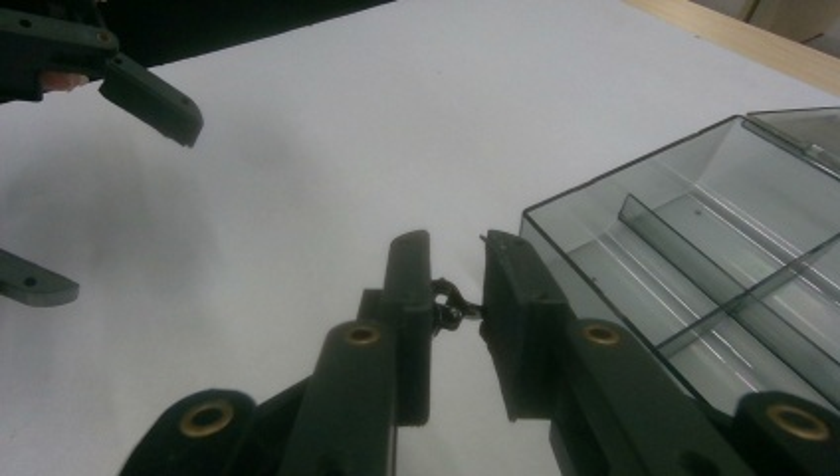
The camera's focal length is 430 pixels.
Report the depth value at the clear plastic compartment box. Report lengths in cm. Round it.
About 20 centimetres.
